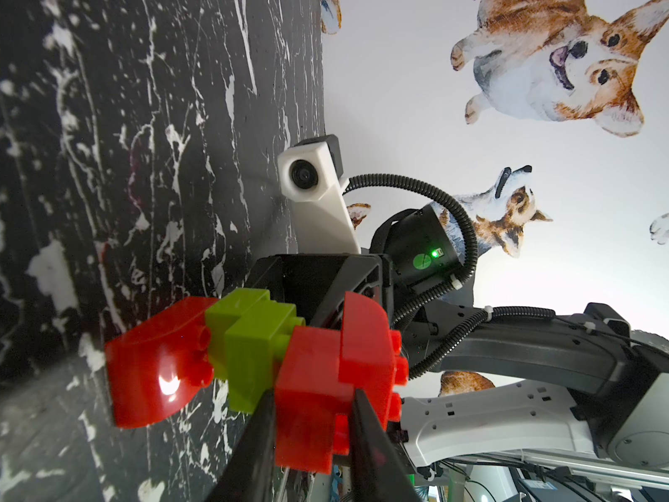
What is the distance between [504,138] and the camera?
1.846 feet

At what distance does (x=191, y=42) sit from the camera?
126mm

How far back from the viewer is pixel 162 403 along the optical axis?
9.6 cm

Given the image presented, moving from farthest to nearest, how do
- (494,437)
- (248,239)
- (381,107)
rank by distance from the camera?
(381,107) > (494,437) > (248,239)

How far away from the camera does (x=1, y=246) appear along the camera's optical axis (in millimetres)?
60

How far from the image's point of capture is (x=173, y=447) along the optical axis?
0.124 meters

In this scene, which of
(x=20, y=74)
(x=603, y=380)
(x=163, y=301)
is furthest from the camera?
(x=603, y=380)

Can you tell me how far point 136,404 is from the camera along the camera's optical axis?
3.60 inches

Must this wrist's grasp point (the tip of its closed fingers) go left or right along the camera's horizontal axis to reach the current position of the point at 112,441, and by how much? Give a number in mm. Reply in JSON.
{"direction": "left", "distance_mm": 69}

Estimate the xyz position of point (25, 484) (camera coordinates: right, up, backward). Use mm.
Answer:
(-80, -57, -67)

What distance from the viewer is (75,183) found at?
76mm

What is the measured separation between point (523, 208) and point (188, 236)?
0.645 meters

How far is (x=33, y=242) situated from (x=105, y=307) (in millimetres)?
29

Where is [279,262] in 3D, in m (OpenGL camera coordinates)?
(-0.039, -0.007, -0.192)

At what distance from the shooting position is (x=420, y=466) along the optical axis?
353 mm

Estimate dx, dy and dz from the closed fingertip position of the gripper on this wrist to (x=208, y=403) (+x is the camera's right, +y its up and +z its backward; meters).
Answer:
(-0.062, -0.029, -0.055)

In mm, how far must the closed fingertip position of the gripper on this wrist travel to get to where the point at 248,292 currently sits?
51

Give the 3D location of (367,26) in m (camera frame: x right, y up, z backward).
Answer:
(0.060, 0.403, -0.535)

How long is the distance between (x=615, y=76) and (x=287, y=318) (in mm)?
710

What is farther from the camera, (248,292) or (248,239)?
(248,239)

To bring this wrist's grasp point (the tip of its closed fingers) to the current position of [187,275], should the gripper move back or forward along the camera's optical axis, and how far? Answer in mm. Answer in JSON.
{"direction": "forward", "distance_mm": 34}

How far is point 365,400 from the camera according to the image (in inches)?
3.12

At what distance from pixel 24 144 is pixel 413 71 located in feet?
2.018

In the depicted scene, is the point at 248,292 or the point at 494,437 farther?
the point at 494,437

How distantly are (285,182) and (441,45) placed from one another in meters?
0.526

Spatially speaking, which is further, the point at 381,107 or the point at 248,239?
the point at 381,107

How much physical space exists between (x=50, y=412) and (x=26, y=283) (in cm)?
3.5
